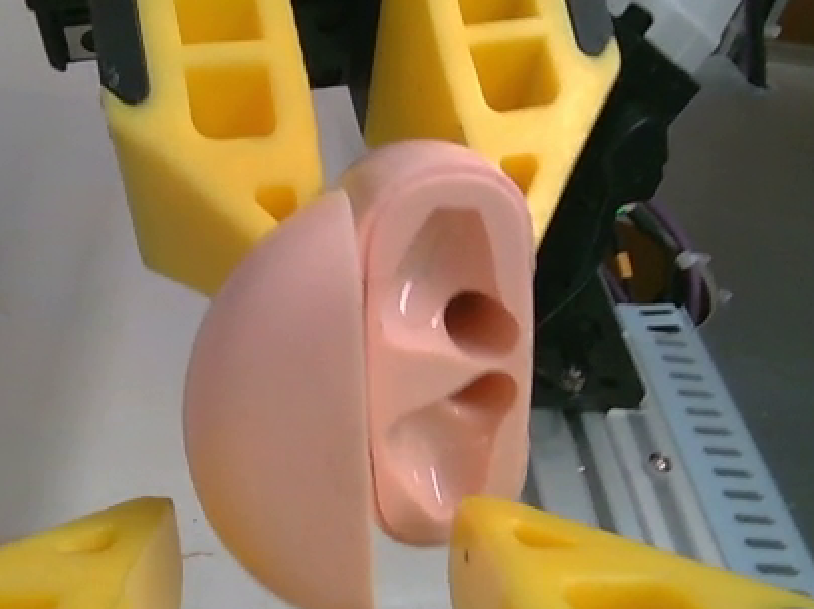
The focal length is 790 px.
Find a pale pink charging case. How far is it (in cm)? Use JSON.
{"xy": [304, 350], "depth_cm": 7.3}
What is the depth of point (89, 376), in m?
0.344
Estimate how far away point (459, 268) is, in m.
0.086
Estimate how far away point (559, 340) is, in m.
0.375
